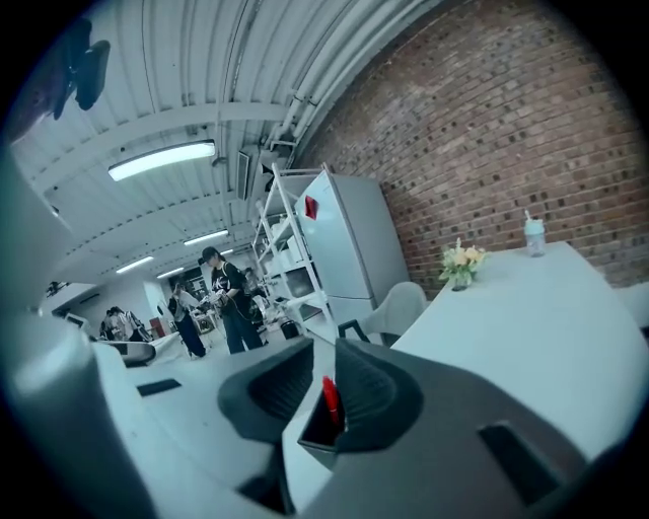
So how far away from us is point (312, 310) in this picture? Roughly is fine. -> 2.5 metres
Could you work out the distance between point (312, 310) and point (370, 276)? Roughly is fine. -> 1.8 metres
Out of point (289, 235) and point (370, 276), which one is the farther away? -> point (289, 235)
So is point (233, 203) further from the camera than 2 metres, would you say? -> yes
